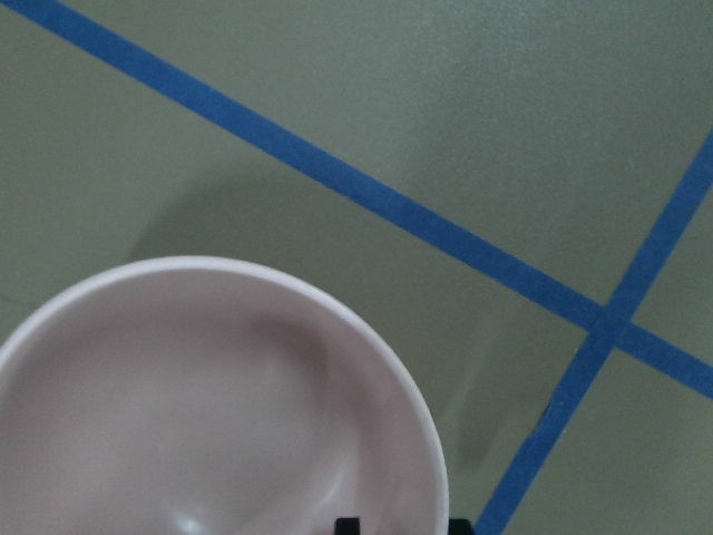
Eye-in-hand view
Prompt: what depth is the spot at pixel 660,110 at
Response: 177 millimetres

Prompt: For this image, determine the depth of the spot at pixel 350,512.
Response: 175 millimetres

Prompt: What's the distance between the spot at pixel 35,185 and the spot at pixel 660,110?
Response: 218 millimetres

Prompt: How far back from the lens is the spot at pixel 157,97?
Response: 176 millimetres

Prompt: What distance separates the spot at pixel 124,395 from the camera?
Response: 168 millimetres

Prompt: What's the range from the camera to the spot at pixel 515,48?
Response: 175 millimetres

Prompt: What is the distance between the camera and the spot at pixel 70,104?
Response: 176 millimetres

